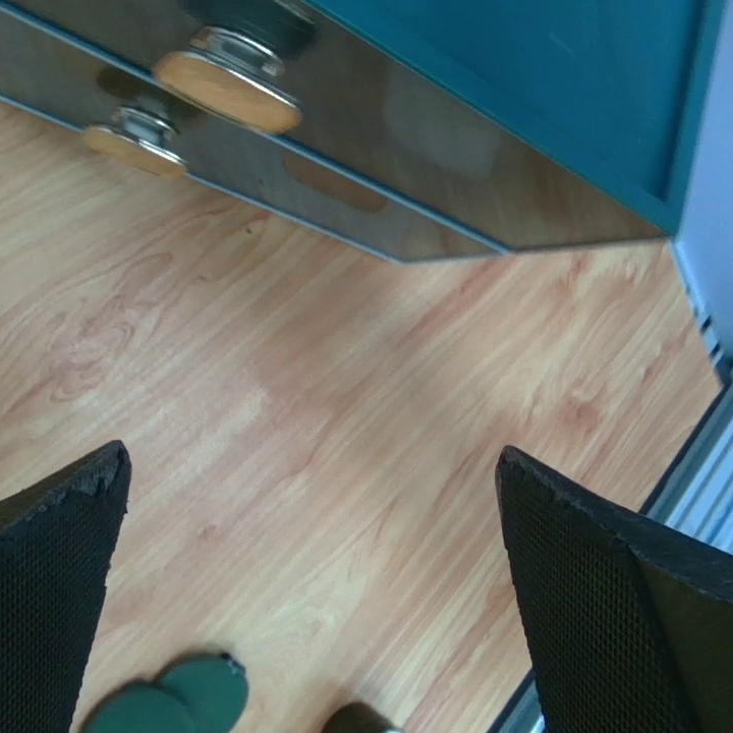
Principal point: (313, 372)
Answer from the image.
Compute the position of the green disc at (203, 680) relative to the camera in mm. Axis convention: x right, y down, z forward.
(-53, 149, 318)

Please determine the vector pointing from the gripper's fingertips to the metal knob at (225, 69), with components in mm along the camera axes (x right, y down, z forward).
(-22, -97, 21)

